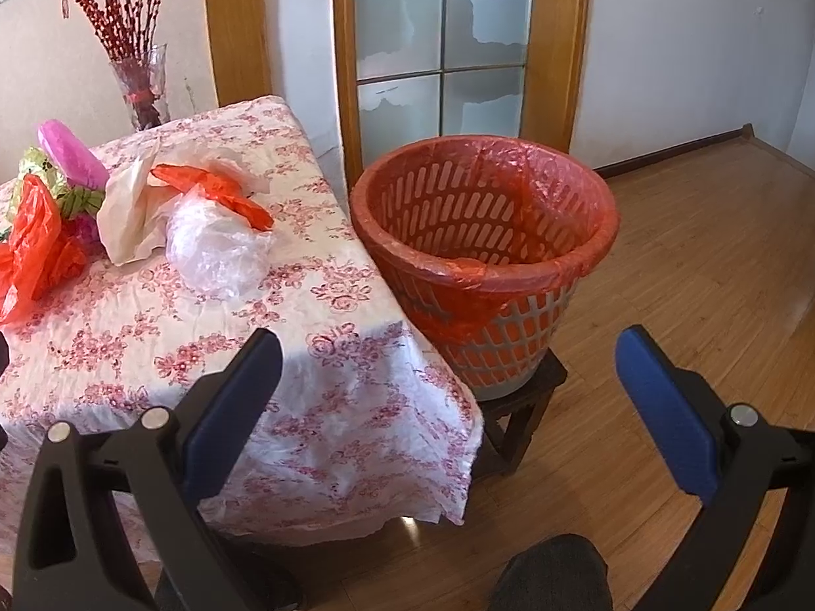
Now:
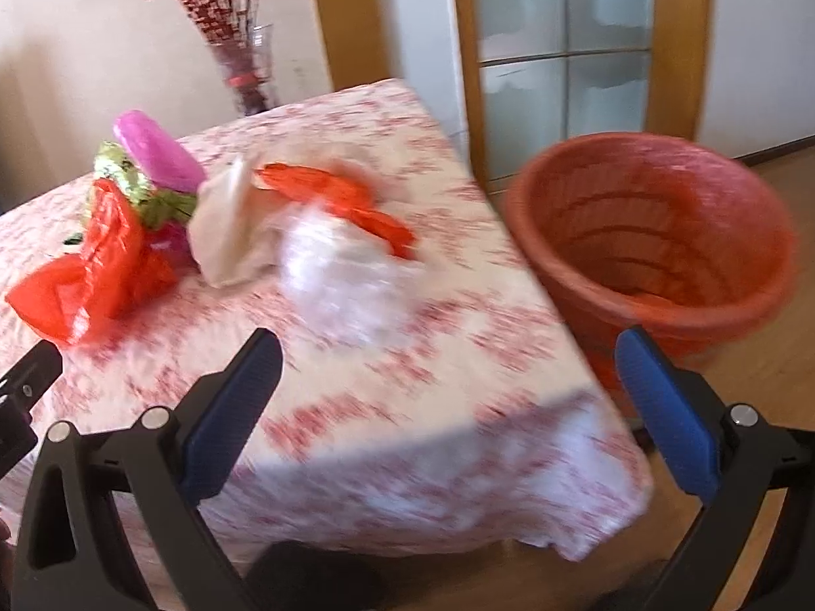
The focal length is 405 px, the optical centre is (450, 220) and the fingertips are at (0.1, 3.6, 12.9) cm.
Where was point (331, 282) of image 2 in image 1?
[205, 248]
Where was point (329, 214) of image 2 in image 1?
[204, 198]
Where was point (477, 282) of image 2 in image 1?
[319, 250]
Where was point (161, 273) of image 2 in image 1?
[75, 257]
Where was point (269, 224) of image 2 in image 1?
[160, 212]
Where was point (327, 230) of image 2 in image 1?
[202, 210]
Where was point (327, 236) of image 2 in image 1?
[202, 214]
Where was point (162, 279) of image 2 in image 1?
[75, 262]
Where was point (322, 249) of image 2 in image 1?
[198, 224]
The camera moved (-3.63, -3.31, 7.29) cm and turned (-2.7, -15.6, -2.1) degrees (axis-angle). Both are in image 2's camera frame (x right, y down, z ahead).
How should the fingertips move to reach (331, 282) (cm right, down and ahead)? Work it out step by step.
Same point in image 1: (205, 248)
Lens distortion: large, but it mostly cancels out here
With the camera's turn undone = (205, 248) rotated by (2.7, 15.6, 2.1) degrees = (337, 221)
Shift in y = 221 - 282 = -61 px
Pixels from centre = 221 - 220 = 1 px
Depth = (focal length · move down - pixels from centre · move ahead) / shift = (405 · (-3.31) - 1 · 7.29) / (-61) = (-1340.55 - 7.29) / (-61) = -1347.84 / (-61) = 22.1 cm
Right of the camera ≈ -6.8 cm
Down from the camera ≈ 3.5 cm
From the fingertips = (right, down, depth) - fingertips = (-6.8, 3.5, 22.1) - (0.1, 3.6, 12.9) = (-6.9, -0.1, 9.2) cm
Would closing now pinch that exact spot? no
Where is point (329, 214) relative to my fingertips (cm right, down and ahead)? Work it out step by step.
Same point in image 1: (204, 198)
Lens distortion: too large to triangulate
Depth ≈ 24.2 cm
Right of the camera ≈ -7.5 cm
Down from the camera ≈ -0.4 cm
From the fingertips = (right, down, depth) - fingertips = (-7.5, -0.4, 24.2) - (0.1, 3.6, 12.9) = (-7.6, -4.0, 11.3) cm
Would closing now pinch that exact spot? no
